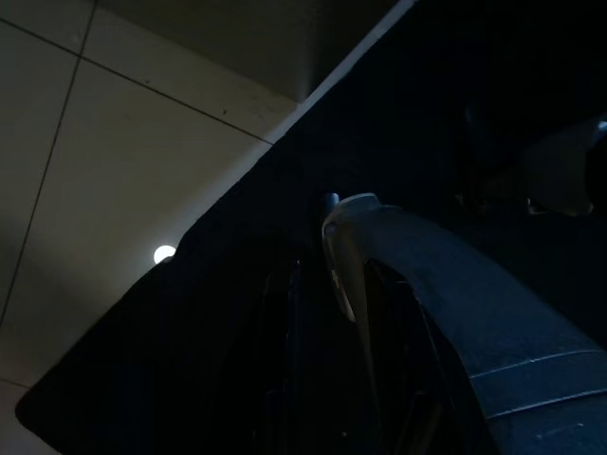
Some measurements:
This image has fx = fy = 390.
Find the distance between the surface at (254, 154) and the camera. [inches] Roughly is fine. Tell me briefly.
Answer: Its depth is about 22 inches.
What is the distance between the surface at (254, 154) and the surface at (583, 136), measured point to point (inches)? Roughly is fine. Tell me briefly.
Answer: Best guess: 15 inches.
I'd like the distance from the camera to the surface at (509, 430). [inches] Roughly is fine. Tell me briefly.
Answer: Around 3 inches.
